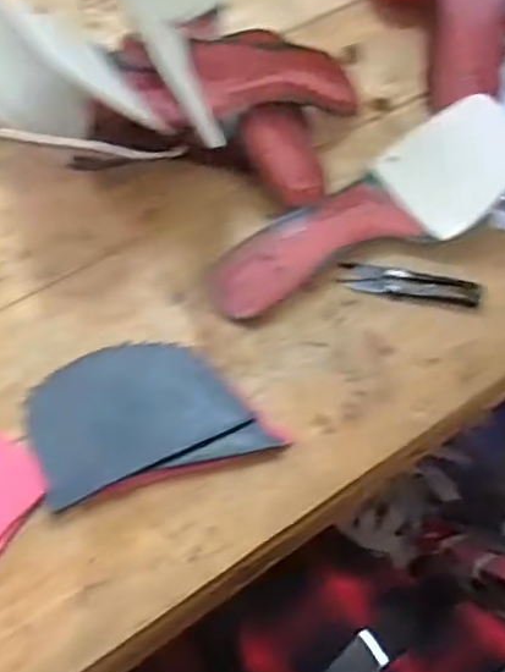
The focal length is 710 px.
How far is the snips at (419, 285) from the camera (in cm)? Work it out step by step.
Edge pixels: (337, 275), (483, 296)
Actual span ≈ 10.9 cm
Apparent span = √((483 - 337)² + (296 - 275)²) = 148 px
Depth = focal length × actual span / apparent span = 710 × 10.9 / 148 = 52.3 cm
